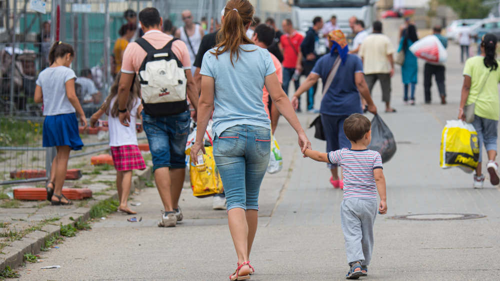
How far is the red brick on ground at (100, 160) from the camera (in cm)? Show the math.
Edges: (90, 159), (112, 159)
Real span ≈ 30.4 cm
Span in the image = 112 − 90 = 22 px
Focal length ≈ 1510 px
Depth = focal length × real span ÷ span in the image = 1510 × 30.4 ÷ 22 = 2086.5 cm
